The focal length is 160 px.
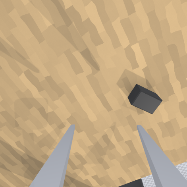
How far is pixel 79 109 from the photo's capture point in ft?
0.84

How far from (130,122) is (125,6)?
17.3cm

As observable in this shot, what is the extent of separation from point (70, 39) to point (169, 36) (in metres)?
0.13

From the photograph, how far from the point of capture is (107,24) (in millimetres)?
203

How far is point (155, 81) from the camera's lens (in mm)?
236

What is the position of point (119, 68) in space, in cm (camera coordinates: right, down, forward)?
(3.8, -3.7, 22.7)

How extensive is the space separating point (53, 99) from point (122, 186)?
0.30 meters

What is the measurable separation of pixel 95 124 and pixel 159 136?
0.12 m

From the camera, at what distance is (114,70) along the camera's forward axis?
0.23 meters

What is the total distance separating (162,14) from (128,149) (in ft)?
0.74

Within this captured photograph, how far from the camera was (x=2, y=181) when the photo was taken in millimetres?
327

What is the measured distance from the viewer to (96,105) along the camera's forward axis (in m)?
0.25

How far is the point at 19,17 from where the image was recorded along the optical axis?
0.20m

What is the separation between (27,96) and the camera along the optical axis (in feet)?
0.81

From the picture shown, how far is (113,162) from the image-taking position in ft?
1.01

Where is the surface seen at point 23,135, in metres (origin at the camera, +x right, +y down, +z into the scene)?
(-0.120, 0.073, 0.277)

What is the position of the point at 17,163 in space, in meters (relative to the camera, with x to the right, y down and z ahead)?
(-0.144, 0.132, 0.305)
